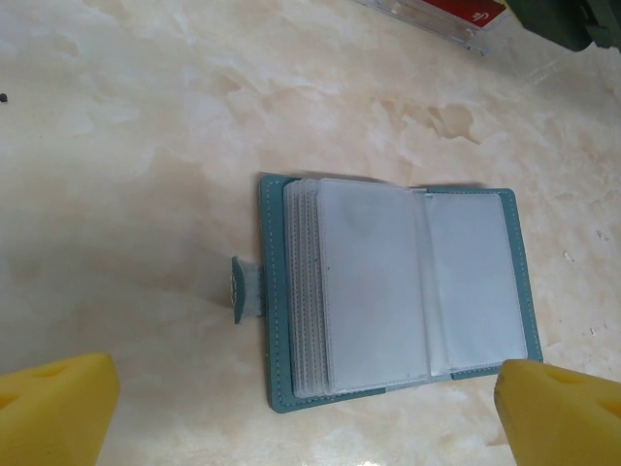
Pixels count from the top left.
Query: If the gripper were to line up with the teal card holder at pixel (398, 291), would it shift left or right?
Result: right
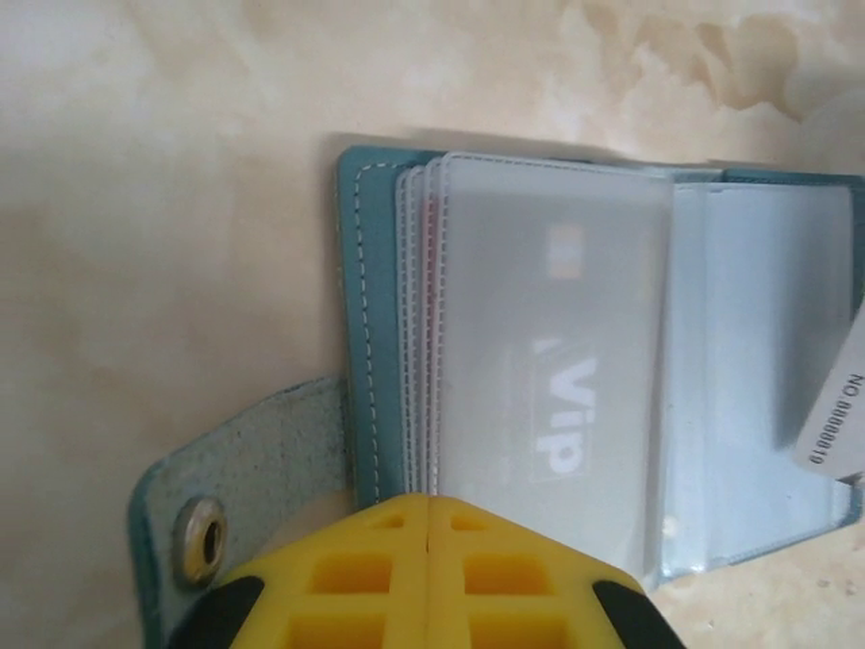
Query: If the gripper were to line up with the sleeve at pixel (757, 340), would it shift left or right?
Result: right
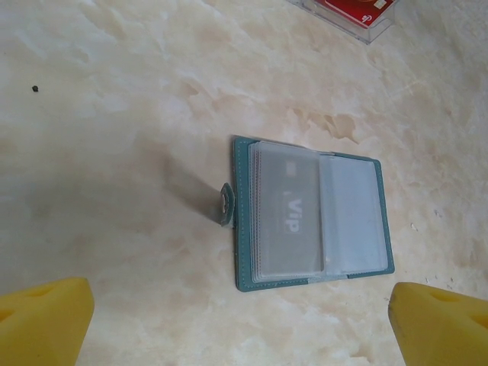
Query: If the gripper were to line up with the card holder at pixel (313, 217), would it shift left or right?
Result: right
